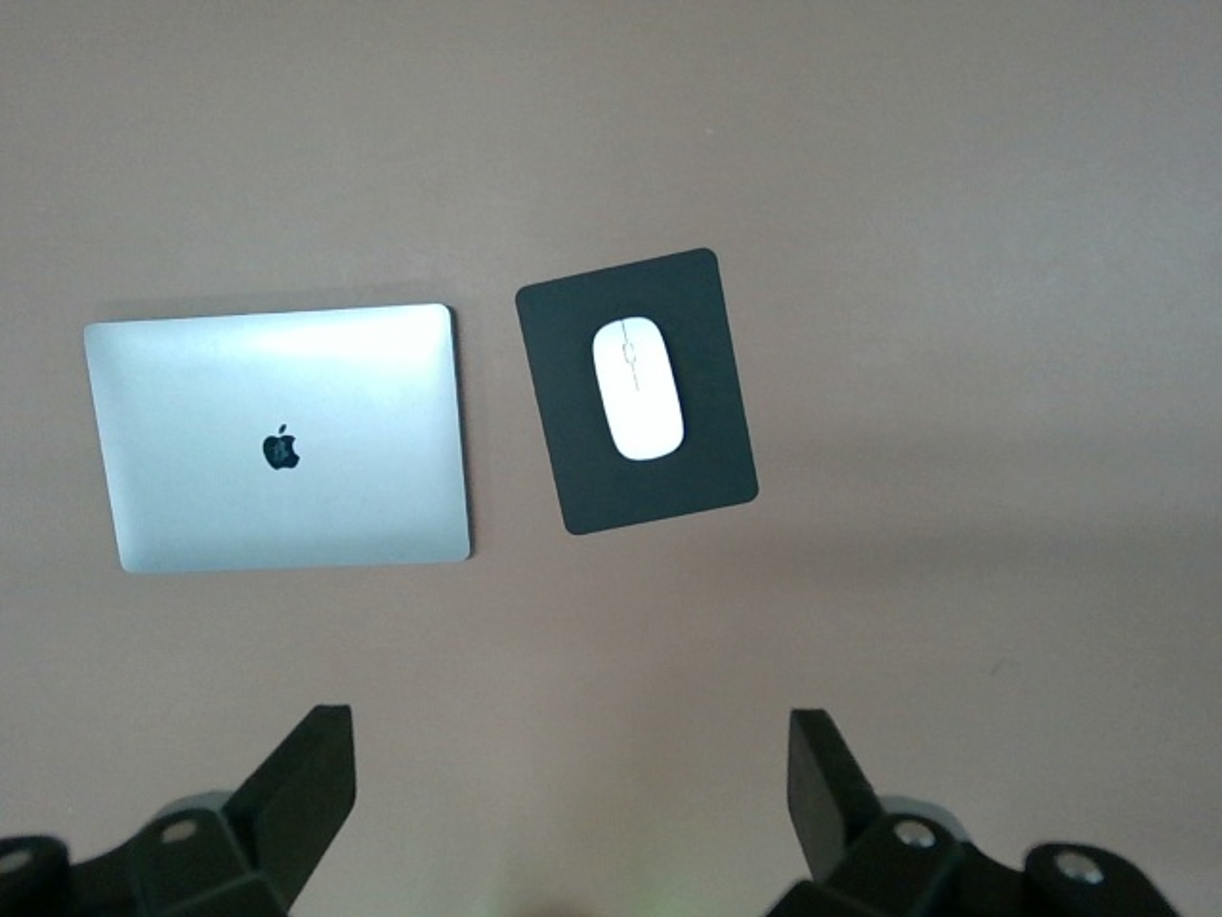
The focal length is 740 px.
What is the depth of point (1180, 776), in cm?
64.7
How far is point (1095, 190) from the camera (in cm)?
57.3
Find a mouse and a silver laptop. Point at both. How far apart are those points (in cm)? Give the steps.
Mouse: at (634, 371), depth: about 58.4 cm
Silver laptop: at (291, 438), depth: about 60.9 cm
Gap across the image: about 28.8 cm
Depth gap = 60.9 - 58.4 = 2.5 cm
Straight-line distance = sqrt(gap across the image^2 + depth gap^2) = sqrt(28.8^2 + 2.5^2) = 28.9 cm
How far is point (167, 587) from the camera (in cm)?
64.0
